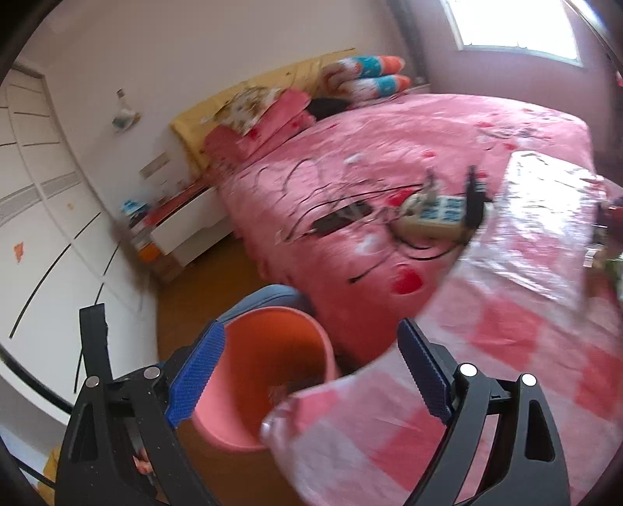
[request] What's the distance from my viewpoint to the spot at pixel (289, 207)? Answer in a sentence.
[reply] The distance between the lens and the spot at pixel (289, 207) is 25.4 in.
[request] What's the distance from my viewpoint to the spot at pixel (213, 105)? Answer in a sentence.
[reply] The distance between the lens and the spot at pixel (213, 105) is 57.8 in.
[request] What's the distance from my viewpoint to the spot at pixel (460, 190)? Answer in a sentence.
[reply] The distance between the lens and the spot at pixel (460, 190) is 17.2 in.
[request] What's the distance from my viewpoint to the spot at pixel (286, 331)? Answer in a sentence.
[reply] The distance between the lens and the spot at pixel (286, 331) is 14.2 in.
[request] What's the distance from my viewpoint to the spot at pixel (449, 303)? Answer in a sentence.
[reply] The distance between the lens and the spot at pixel (449, 303) is 7.0 in.
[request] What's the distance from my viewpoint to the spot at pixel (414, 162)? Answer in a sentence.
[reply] The distance between the lens and the spot at pixel (414, 162) is 23.8 in.
